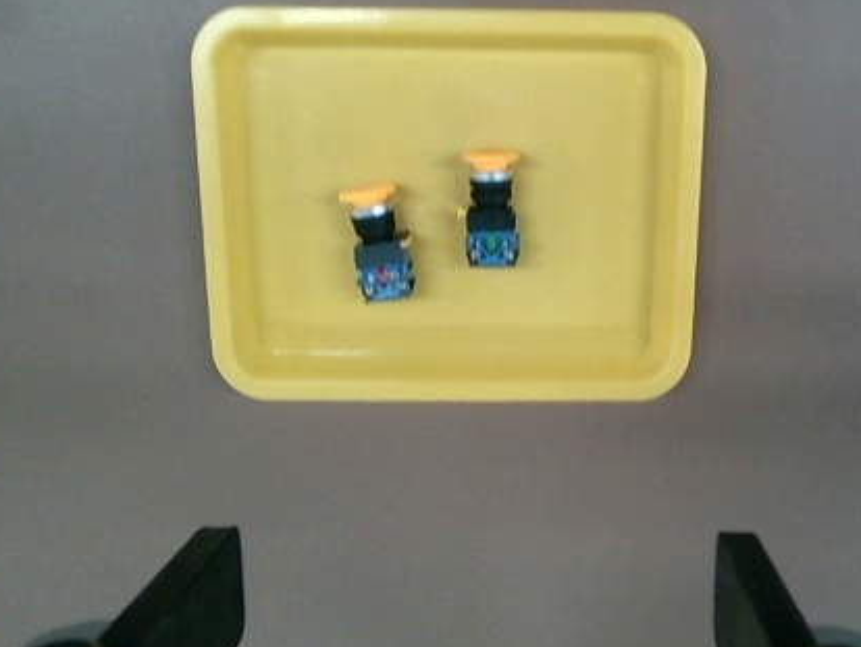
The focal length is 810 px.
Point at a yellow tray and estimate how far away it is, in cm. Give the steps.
Position in the image: (317, 100)
Opposite edges: (203, 202), (698, 206)
Size in pixels = √((698 - 203)² + (206 - 202)²) = 495 px
Physical size ≈ 33.2 cm
Distance = focal length × physical size / size in pixels = 810 × 33.2 / 495 = 54.3 cm
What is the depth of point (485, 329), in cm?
58.5
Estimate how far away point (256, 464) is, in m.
0.60
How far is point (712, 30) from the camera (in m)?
0.55
